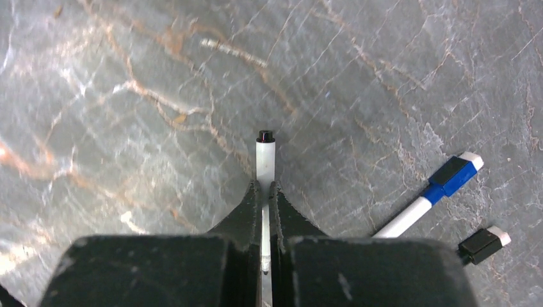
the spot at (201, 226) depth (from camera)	6.0 inches
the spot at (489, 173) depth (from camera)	7.5 inches
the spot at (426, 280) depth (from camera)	1.2 inches
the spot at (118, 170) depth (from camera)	5.3 inches
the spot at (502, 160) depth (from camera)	7.4 inches
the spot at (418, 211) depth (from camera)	6.8 inches
